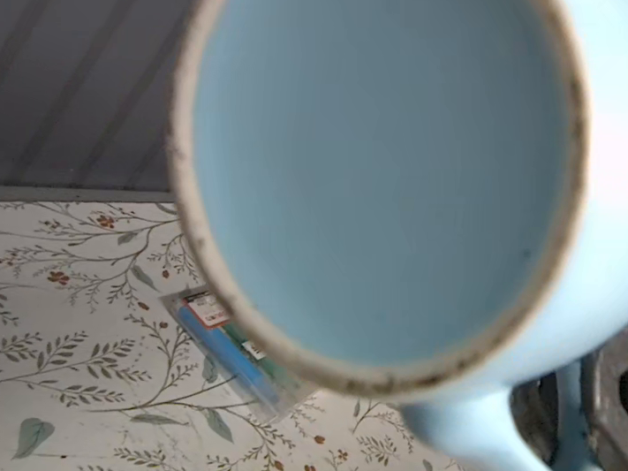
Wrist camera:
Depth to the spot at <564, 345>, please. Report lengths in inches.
Somewhere near 2.8 inches.
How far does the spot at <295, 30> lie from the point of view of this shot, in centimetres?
Roughly 7.3 centimetres.
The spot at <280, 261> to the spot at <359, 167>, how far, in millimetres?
That's roughly 15 millimetres.
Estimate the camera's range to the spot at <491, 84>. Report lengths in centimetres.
Roughly 6.1 centimetres.
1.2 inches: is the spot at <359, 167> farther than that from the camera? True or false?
True
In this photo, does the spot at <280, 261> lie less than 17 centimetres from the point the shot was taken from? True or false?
True
